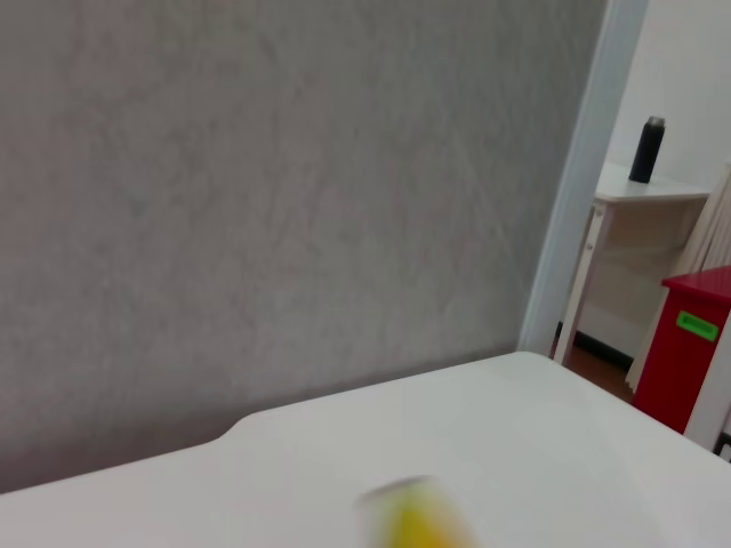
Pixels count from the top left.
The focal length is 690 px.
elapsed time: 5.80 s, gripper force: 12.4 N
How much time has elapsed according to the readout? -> The elapsed time is 5.80 s.
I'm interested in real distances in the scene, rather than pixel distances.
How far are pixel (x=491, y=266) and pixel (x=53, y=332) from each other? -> 450 millimeters
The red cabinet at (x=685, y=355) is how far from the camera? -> 1420 millimeters
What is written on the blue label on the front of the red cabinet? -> The label on the red cabinet is green, not blue, and no writing on it can be made out.
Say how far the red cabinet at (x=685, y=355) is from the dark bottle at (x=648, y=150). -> 549 millimeters
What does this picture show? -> A white table stands against a grey panel, with a blurry yellow and whitish thing at the bottom edge and, to the right, a red cabinet and a dark bottle on another white surface.
